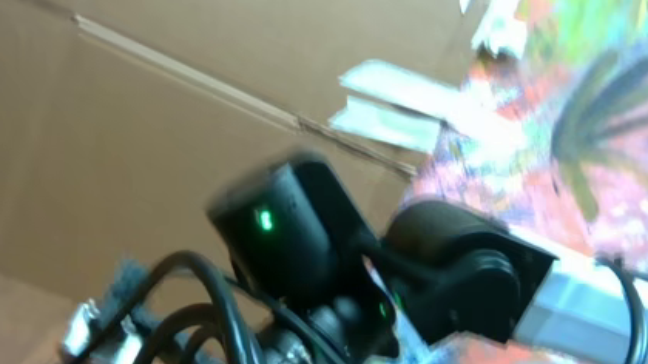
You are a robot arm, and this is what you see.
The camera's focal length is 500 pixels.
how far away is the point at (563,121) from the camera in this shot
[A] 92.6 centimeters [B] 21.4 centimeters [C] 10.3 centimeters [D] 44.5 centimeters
A
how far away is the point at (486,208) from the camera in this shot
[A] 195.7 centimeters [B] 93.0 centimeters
B
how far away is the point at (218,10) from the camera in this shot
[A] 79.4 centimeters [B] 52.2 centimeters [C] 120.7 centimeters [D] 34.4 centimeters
A
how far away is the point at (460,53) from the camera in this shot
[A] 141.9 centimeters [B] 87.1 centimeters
B
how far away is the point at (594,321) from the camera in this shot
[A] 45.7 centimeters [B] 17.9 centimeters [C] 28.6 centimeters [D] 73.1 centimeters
C
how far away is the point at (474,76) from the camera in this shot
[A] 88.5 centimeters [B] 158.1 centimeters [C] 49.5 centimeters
A
